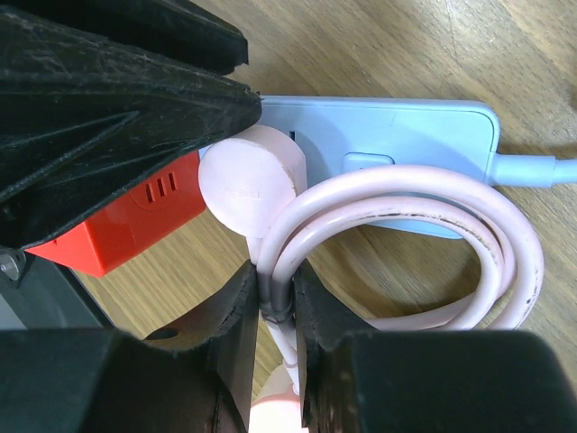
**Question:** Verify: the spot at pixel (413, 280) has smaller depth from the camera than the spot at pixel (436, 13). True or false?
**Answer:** false

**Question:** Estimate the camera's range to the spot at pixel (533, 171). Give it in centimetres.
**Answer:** ~11 cm

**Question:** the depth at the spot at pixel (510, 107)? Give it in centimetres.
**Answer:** ~12 cm

